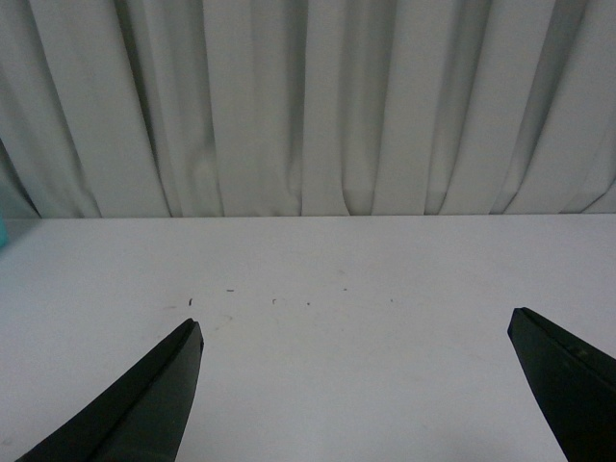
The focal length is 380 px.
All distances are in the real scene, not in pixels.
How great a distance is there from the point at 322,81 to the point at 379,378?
0.398 metres

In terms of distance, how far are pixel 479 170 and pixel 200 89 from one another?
0.455 meters

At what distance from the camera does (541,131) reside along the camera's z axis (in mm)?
599

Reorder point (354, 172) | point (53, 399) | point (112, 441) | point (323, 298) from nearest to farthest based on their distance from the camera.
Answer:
point (112, 441), point (53, 399), point (323, 298), point (354, 172)

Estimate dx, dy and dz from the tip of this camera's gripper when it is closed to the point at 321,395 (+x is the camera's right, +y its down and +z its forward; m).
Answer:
(0.006, 0.138, 0.285)

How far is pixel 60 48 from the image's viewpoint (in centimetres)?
51.0

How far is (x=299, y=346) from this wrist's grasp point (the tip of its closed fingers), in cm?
35.6

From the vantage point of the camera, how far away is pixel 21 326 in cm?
47.5

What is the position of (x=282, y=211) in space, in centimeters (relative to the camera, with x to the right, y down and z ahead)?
(-4.5, -4.3, 67.1)

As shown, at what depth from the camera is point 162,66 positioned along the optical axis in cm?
52.9

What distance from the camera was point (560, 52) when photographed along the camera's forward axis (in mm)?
541

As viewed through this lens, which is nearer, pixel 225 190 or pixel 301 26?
pixel 301 26

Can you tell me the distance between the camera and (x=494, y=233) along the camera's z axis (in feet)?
2.113

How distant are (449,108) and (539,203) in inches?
9.57

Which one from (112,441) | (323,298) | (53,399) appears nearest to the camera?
(112,441)

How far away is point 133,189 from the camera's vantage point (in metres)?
0.640

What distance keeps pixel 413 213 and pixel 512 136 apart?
0.627 ft

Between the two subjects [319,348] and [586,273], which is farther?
[586,273]

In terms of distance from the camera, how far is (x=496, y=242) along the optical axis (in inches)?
24.51

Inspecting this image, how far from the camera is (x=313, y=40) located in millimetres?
513

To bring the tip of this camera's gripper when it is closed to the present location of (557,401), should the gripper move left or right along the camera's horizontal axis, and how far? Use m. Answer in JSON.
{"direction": "right", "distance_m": 0.047}

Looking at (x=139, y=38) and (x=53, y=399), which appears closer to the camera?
(x=53, y=399)

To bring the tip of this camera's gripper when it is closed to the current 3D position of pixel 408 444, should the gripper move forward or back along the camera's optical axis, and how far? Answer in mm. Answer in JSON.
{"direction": "forward", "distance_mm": 240}

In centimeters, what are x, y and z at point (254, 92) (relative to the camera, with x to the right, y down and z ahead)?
(-7.8, -20.6, 55.3)

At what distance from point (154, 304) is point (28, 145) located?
1.141 ft

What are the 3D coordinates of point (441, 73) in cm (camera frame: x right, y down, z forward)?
(18.5, -22.6, 53.0)

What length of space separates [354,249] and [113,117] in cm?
41.8
